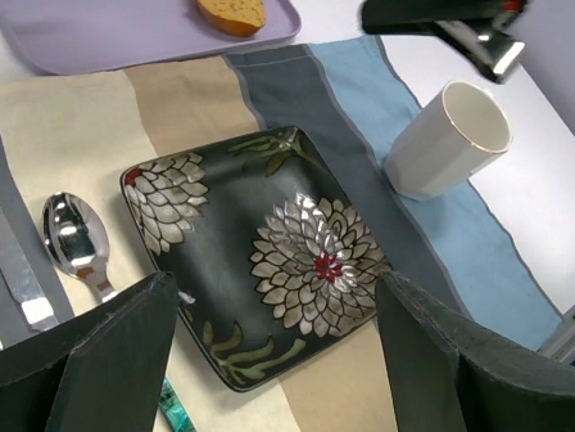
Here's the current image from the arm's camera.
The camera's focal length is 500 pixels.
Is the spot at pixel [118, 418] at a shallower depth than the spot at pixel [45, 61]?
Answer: yep
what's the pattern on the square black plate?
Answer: large flowers with leaves
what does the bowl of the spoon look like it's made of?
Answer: It looks like shiny metal, probably stainless steel.
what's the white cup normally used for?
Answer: holding drinks
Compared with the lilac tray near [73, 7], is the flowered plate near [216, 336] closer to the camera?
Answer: yep
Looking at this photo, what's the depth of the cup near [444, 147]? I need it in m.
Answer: 0.454m or so.
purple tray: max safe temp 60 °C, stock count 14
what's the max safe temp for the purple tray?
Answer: The purple tray's max safe temp is 60 °C.
